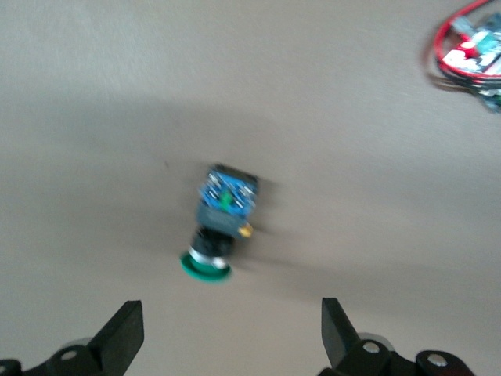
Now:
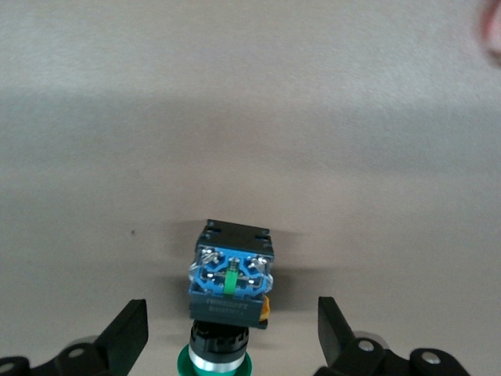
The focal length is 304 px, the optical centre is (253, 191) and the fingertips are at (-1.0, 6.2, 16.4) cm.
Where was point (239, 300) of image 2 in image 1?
[230, 215]
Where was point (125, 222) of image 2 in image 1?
[161, 155]
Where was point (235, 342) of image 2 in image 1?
[221, 243]
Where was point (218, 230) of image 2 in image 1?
[224, 168]
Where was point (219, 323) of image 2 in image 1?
[214, 230]
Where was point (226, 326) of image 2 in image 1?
[219, 233]
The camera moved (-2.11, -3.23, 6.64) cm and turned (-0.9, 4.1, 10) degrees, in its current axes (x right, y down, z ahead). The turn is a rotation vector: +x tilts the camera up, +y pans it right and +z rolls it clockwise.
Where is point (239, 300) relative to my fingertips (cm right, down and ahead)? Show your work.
Match in image 1: (230, 215)
Lens distortion: small
Without the rotation = (230, 215) rotated by (0.9, -4.1, -10) degrees = (212, 216)
Disparity in y = 216 - 300 = -84 px
Pixels from centre = 216 - 191 = 25 px
Depth = (focal length × move down - pixels from centre × move ahead) / disparity = (304 × (-3.23) - 25 × 6.64) / (-84) = (-981.92 - 166) / (-84) = -1147.92 / (-84) = 13.7 cm
Right of the camera = (x - centre x) × depth / focal length = (239 - 253) × 13.7 / 304 = -0.6 cm
Down from the camera = (y - centre y) × depth / focal length = (300 - 191) × 13.7 / 304 = 4.9 cm
From the fingertips = (right, down, depth) - fingertips = (-0.6, 4.9, 13.7) - (-1.0, 6.2, 16.4) = (0.4, -1.3, -2.7) cm
Between the fingers? maybe
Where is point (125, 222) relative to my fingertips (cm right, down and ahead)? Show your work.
Match in image 1: (161, 155)
Lens distortion: small
Without the rotation = (161, 155) rotated by (0.9, -4.1, -10) degrees = (131, 168)
Disparity in y = 168 - 222 = -54 px
Pixels from centre = 168 - 191 = -23 px
Depth = (focal length × move down - pixels from centre × move ahead) / disparity = (304 × (-3.23) - (-23) × 6.64) / (-54) = (-981.92 - (-152.72)) / (-54) = -829.2 / (-54) = 15.4 cm
Right of the camera = (x - centre x) × depth / focal length = (125 - 253) × 15.4 / 304 = -6.5 cm
Down from the camera = (y - centre y) × depth / focal length = (222 - 191) × 15.4 / 304 = 1.6 cm
From the fingertips = (right, down, depth) - fingertips = (-6.5, 1.6, 15.4) - (-1.0, 6.2, 16.4) = (-5.5, -4.6, -1.0) cm
Between the fingers? no
